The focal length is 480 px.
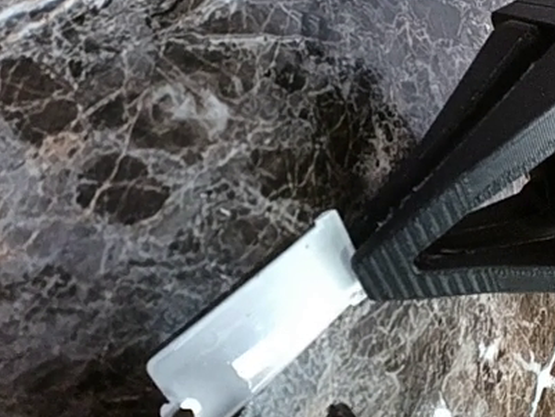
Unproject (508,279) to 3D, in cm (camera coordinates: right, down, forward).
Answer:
(5.7, 1.8, 10.7)

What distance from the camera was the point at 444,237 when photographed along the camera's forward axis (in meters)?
0.125

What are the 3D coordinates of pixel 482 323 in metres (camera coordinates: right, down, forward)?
(0.081, 0.046, 0.173)

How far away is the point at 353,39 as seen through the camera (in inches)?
5.57

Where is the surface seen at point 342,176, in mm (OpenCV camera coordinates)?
(18, -9, 133)

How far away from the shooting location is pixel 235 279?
110 mm

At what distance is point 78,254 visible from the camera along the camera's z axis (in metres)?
0.088

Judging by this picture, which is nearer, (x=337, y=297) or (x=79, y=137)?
(x=79, y=137)

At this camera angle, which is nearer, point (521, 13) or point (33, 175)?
point (33, 175)

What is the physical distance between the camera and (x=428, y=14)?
170 millimetres

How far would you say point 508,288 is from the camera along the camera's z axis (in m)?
0.108

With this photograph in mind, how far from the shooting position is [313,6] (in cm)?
13.3

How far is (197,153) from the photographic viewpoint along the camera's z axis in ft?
0.348

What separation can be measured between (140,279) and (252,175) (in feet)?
0.122

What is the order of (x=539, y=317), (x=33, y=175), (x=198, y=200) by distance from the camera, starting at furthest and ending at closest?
(x=539, y=317) > (x=198, y=200) > (x=33, y=175)

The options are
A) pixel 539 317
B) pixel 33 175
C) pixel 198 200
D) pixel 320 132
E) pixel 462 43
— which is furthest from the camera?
pixel 539 317

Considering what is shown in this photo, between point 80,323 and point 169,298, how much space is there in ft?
0.066

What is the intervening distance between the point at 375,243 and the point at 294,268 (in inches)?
0.83

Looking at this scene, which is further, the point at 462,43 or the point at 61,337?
the point at 462,43

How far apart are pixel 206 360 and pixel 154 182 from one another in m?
0.041

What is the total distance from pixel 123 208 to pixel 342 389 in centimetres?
7.8

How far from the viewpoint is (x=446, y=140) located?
0.113 meters

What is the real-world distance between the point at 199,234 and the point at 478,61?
3.43 inches
